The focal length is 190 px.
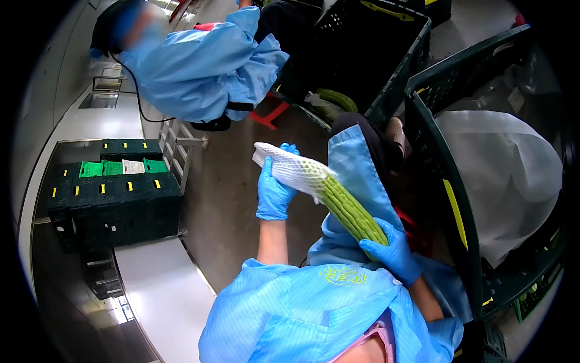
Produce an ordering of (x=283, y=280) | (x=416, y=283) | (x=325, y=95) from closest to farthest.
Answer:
1. (x=283, y=280)
2. (x=416, y=283)
3. (x=325, y=95)

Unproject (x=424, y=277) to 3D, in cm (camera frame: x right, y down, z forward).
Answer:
(27.3, 19.6, 28.2)

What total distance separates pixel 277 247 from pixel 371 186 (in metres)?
0.238

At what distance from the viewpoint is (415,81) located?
17.2 cm

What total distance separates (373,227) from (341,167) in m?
0.138

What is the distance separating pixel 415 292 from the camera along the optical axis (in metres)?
0.267

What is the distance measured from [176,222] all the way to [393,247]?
2052mm

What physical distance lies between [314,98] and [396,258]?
758mm

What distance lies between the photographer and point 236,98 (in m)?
0.603

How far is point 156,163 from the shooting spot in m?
1.804

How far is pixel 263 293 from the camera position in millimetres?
203

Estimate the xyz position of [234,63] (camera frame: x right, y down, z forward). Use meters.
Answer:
(-0.197, -0.395, 0.501)

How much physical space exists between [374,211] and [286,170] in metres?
0.208

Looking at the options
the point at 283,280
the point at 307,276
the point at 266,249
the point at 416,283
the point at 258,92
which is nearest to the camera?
the point at 283,280

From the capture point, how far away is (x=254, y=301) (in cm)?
19.3

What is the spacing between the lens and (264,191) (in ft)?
1.363

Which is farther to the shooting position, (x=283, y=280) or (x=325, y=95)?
(x=325, y=95)

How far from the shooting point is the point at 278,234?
0.402m

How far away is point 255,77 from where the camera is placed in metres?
0.595

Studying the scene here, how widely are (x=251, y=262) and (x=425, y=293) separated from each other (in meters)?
0.394

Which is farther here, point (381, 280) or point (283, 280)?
point (381, 280)

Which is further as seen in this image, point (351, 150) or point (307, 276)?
point (351, 150)

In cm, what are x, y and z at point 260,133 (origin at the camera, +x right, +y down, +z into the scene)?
(-21.6, -31.6, 113.3)
